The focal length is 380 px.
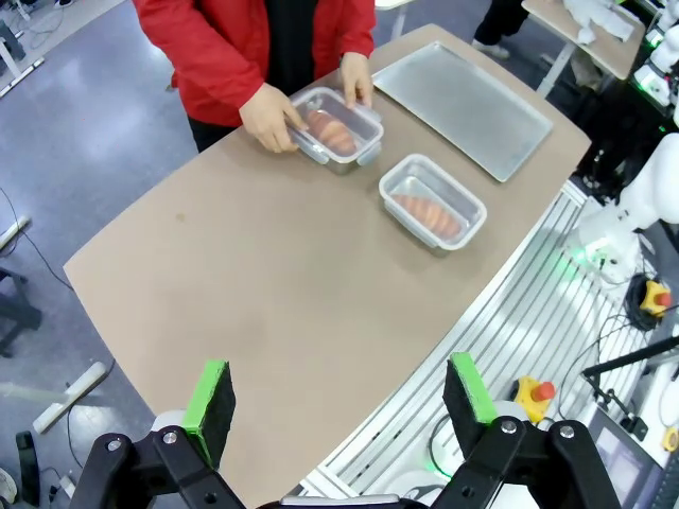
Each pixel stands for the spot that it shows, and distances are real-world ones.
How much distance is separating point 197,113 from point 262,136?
28.6 centimetres

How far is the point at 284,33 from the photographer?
0.71 metres

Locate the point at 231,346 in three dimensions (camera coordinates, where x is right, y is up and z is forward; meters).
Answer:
(-0.178, -0.142, 0.612)

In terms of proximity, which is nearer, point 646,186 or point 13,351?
point 646,186

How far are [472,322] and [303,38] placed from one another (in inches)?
28.51

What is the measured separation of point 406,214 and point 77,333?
1.57 m

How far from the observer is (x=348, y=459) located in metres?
0.68

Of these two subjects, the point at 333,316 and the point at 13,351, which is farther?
the point at 13,351

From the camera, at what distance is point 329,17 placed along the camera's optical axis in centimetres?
73.0

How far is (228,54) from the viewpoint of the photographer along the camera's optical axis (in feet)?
2.02

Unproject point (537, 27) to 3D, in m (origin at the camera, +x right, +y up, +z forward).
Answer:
(1.760, 2.074, 2.658)

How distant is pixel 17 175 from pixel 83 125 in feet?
1.73

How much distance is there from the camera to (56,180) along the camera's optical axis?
1722mm

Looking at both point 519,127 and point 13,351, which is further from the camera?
point 13,351

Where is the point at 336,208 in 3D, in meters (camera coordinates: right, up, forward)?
(-0.005, 0.099, 0.726)

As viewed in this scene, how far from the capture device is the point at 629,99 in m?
1.46

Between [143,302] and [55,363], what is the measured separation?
1274mm

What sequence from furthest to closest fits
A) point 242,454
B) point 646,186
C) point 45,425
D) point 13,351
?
point 13,351 → point 45,425 → point 646,186 → point 242,454

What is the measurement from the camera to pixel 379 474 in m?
0.67

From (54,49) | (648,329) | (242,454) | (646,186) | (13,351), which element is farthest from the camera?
(54,49)

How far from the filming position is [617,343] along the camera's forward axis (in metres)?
0.81

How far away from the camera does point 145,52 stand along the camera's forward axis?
2150mm

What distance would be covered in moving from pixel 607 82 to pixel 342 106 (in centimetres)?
218.8
